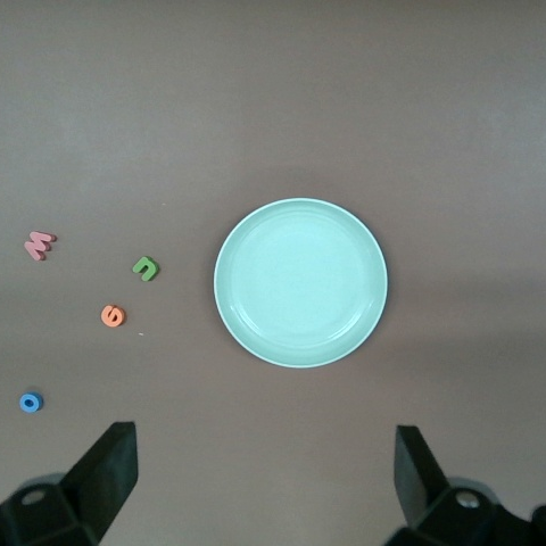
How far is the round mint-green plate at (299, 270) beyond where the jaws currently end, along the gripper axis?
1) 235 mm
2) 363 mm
2

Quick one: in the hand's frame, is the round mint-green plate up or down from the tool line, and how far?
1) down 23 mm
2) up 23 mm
2

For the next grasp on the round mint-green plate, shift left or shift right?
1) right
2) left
1

